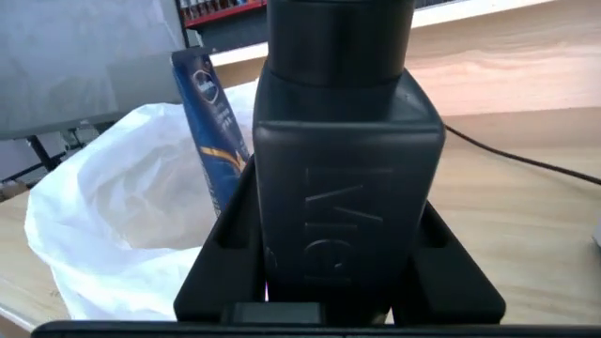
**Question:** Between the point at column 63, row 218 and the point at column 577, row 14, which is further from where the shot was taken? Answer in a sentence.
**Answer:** The point at column 577, row 14 is the farther one.

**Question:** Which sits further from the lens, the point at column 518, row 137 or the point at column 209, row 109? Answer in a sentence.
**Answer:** The point at column 518, row 137 is more distant.

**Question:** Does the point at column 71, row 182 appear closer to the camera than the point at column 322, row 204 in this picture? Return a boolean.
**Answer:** False

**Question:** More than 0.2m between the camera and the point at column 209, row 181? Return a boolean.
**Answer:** True

